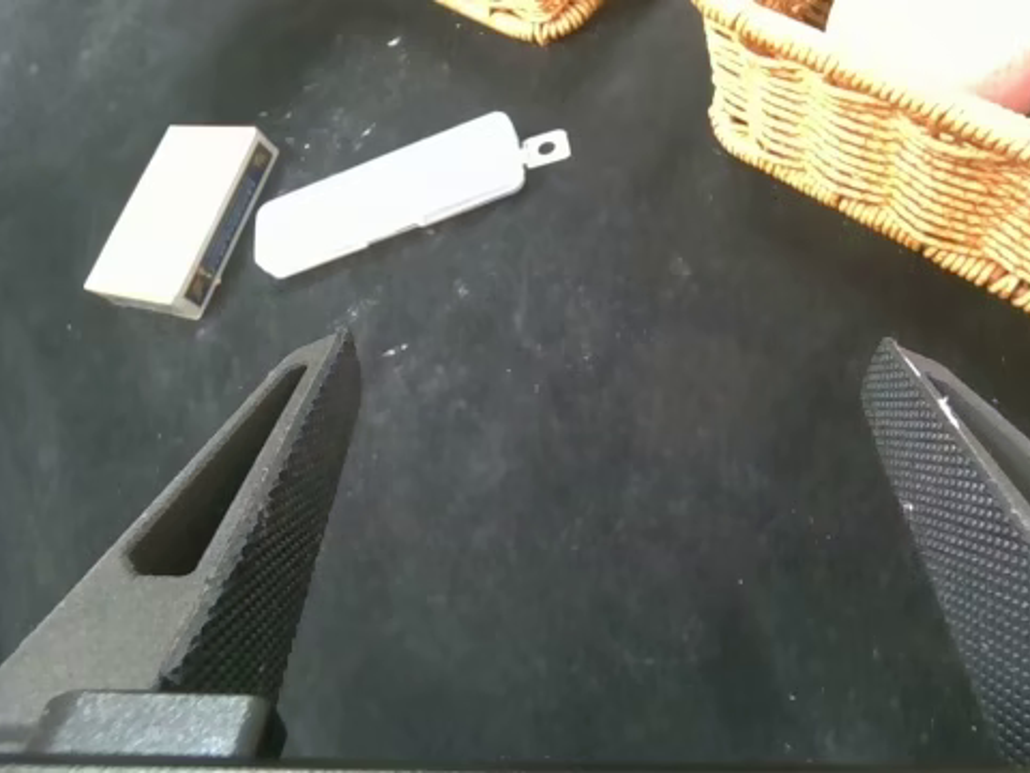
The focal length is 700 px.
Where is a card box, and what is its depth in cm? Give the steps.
Position in the image: (179, 220)
Edge pixels: (140, 305), (234, 127)
Apparent span = sqrt((234 - 140)^2 + (305 - 127)^2) = 201 px
Real span: about 9.9 cm
Distance from the camera = focal length * real span / apparent span = 700 * 9.9 / 201 = 34.5 cm
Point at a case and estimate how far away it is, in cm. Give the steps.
Position in the image: (393, 194)
Edge pixels: (254, 250), (560, 130)
Apparent span = sqrt((560 - 254)^2 + (250 - 130)^2) = 329 px
Real span: about 14.6 cm
Distance from the camera = focal length * real span / apparent span = 700 * 14.6 / 329 = 31.1 cm
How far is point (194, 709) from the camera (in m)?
0.064
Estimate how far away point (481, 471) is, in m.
0.248
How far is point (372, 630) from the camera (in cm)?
23.8
